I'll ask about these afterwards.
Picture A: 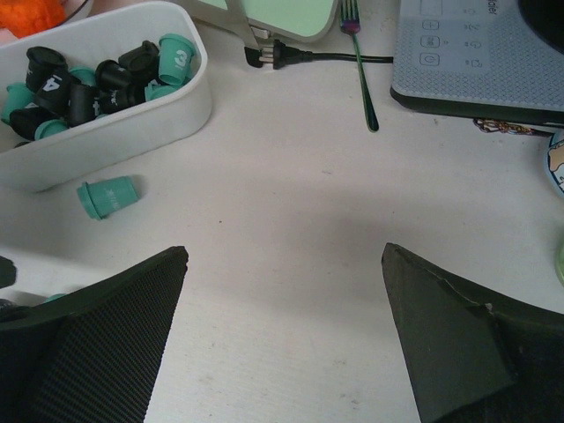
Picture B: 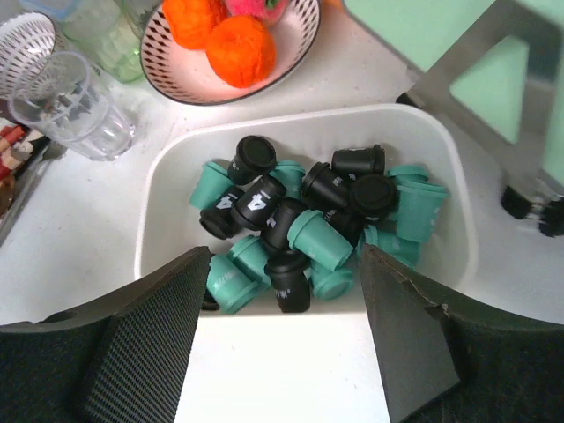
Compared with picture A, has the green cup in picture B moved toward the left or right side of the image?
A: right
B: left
A
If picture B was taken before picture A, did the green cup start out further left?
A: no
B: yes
A
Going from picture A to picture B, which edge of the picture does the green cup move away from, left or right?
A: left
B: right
A
